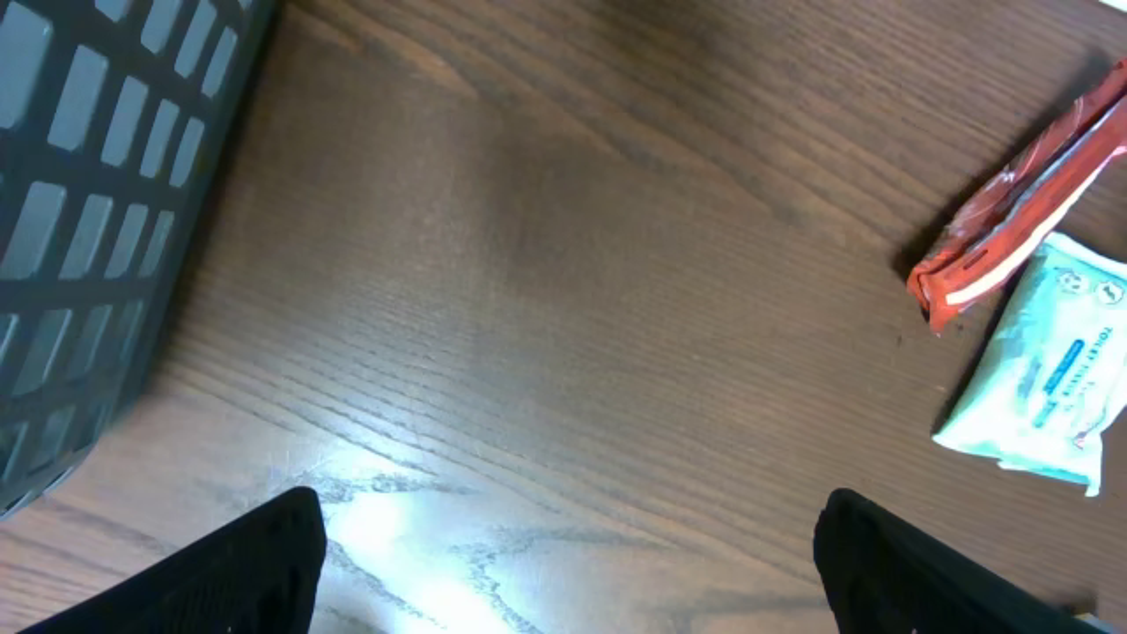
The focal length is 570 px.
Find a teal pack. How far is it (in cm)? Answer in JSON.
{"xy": [1043, 398], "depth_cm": 28.7}
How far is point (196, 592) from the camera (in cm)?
6.5
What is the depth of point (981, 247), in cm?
30.0
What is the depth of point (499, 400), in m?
0.28
